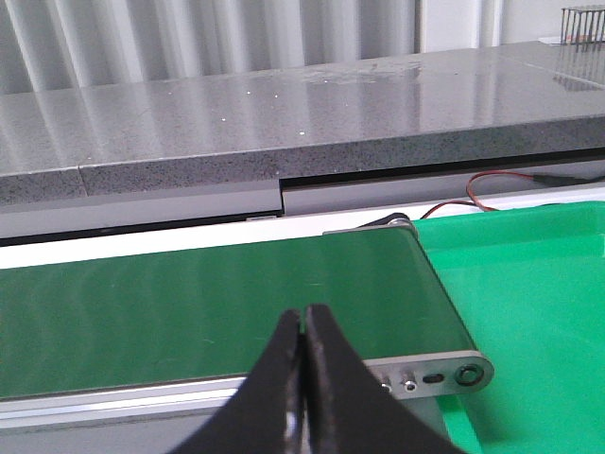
The difference in camera distance, the surface at (556, 43) minus the surface at (368, 356), is 758 millimetres.
The surface at (554, 45) appears at a camera distance of 1003 millimetres.
The surface at (554, 317) lies at roughly 377 millimetres from the camera.
The straight-line distance between the surface at (556, 43) and the surface at (88, 66) is 1019 millimetres.
The estimated depth of the surface at (581, 210) from the camera is 471 millimetres.
Measured from the camera, the surface at (88, 66) is 1020 millimetres away.
The straight-line distance between the surface at (581, 210) and the surface at (554, 45) is 692 millimetres.
